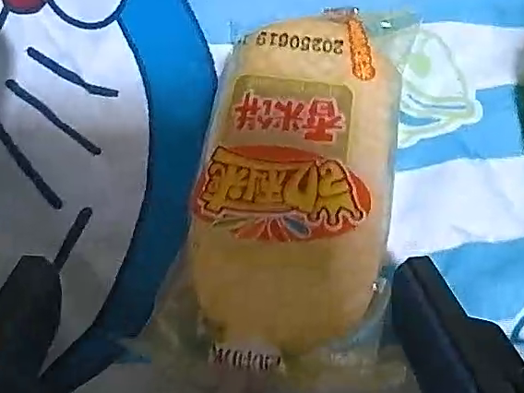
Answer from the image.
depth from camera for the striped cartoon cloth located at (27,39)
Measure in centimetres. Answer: 15.5 cm
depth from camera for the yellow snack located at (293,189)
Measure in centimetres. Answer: 11.1 cm
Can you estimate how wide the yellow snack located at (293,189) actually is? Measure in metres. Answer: 0.039 m
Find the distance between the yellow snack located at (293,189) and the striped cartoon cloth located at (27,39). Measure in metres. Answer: 0.091 m
